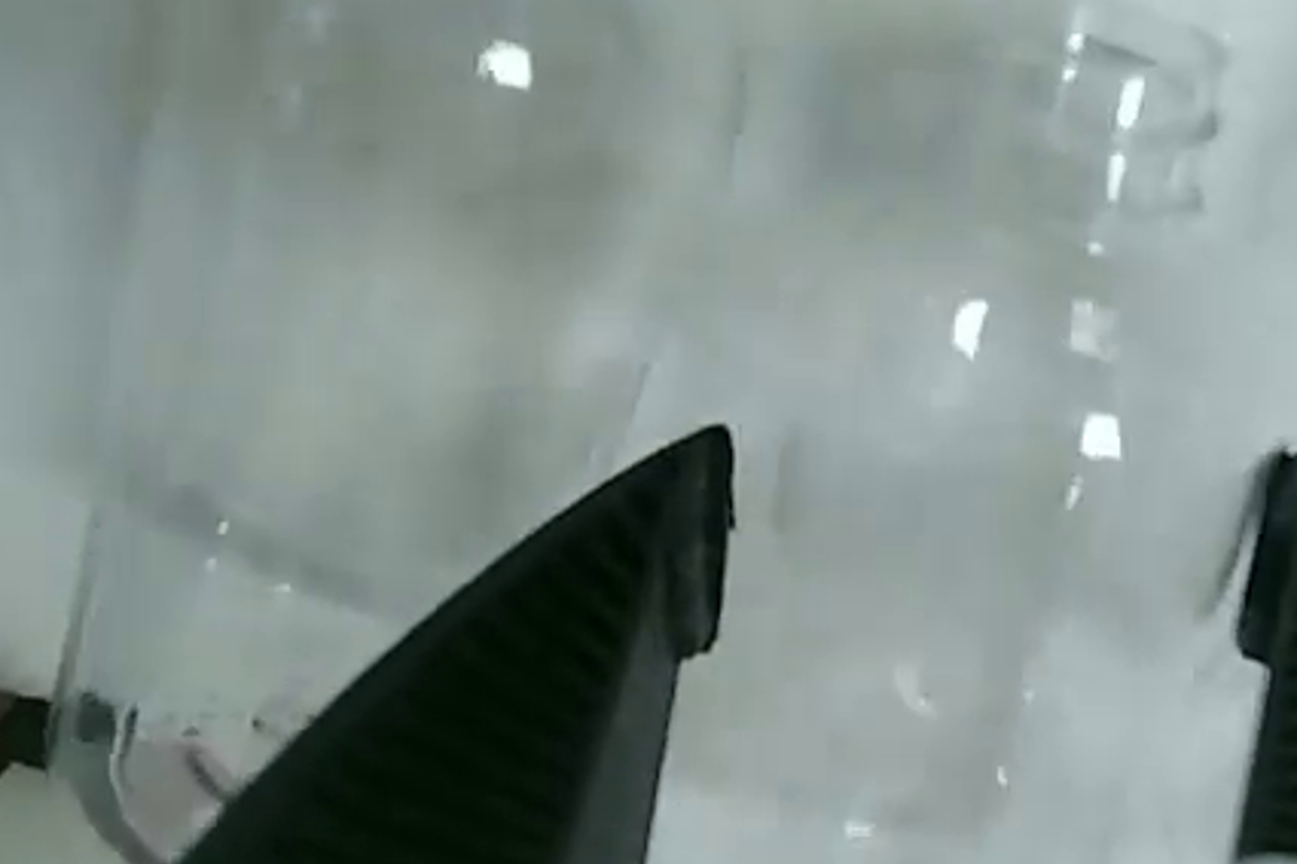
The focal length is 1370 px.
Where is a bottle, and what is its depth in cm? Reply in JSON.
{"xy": [410, 169], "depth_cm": 14.2}
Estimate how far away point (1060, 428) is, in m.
0.156
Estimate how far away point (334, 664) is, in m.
0.169
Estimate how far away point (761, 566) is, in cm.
16.4
